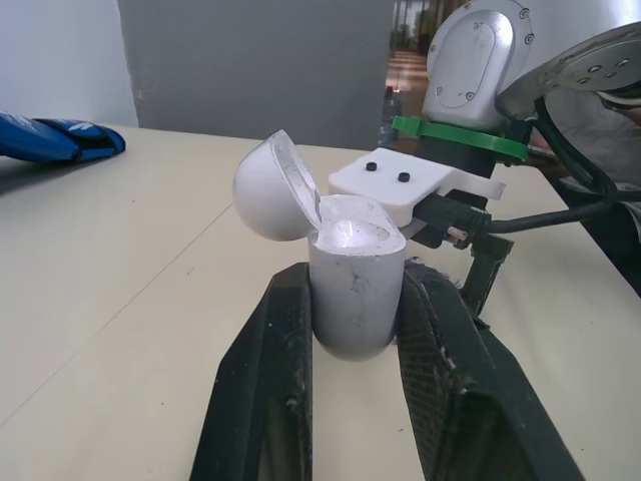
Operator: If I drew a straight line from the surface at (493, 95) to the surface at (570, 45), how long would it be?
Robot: 3.6 cm
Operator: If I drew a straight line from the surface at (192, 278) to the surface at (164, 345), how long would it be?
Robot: 7.1 cm
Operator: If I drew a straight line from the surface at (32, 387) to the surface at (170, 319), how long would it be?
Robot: 7.8 cm
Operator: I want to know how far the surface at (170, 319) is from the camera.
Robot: 25.3 cm
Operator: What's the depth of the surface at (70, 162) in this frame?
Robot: 52.3 cm
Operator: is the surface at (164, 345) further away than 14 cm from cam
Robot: yes
